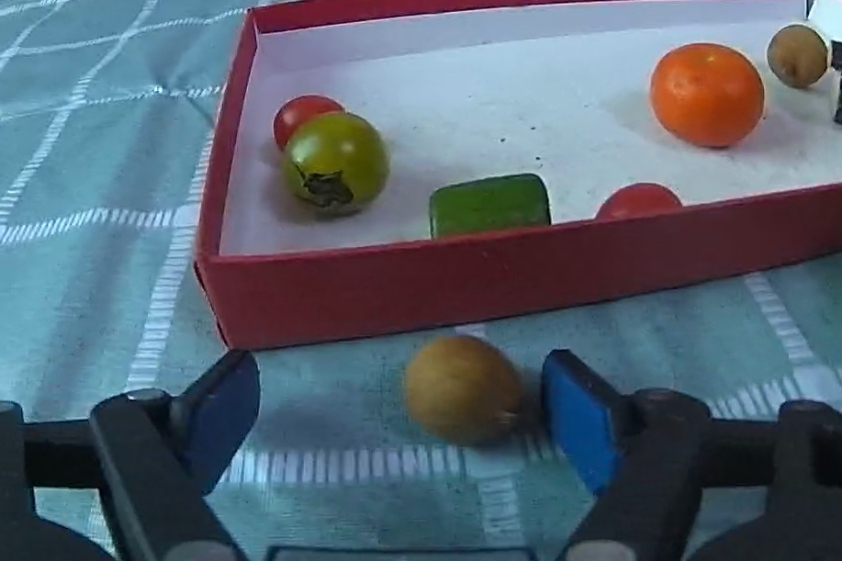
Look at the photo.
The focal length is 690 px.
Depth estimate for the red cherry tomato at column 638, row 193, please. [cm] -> 18.7 centimetres
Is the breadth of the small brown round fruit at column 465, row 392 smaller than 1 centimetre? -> no
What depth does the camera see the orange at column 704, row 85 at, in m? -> 0.231 metres
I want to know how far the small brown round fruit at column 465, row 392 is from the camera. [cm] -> 14.2 centimetres
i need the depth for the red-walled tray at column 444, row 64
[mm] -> 314 millimetres
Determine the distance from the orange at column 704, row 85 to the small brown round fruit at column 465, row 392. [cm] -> 15.5 centimetres
